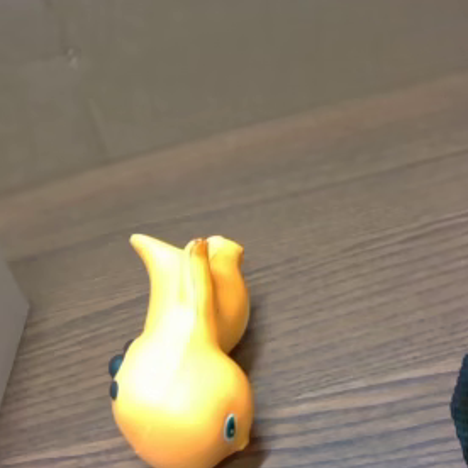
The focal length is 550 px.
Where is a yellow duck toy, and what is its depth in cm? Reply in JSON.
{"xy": [180, 387], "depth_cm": 25.0}
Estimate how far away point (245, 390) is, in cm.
25.9
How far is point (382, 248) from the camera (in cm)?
38.1
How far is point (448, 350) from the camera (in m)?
0.295
